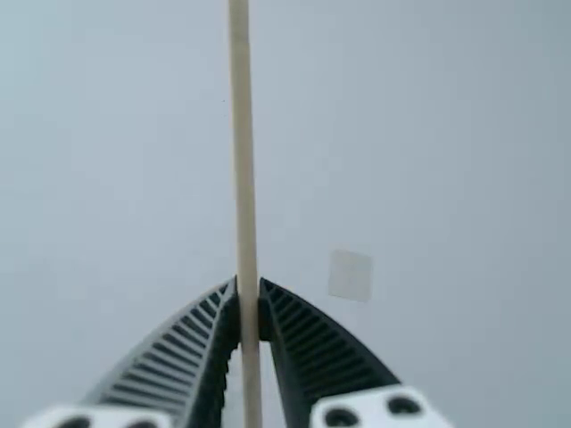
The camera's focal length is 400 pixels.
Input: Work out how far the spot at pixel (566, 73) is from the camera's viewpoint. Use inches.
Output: 22.0
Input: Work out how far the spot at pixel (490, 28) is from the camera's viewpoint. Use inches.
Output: 21.5
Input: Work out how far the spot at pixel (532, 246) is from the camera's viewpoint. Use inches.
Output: 21.3
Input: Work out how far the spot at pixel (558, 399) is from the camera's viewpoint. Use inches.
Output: 20.9
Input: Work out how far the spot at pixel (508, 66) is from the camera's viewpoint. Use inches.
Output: 21.5
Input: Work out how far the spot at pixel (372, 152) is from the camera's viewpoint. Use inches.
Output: 20.1
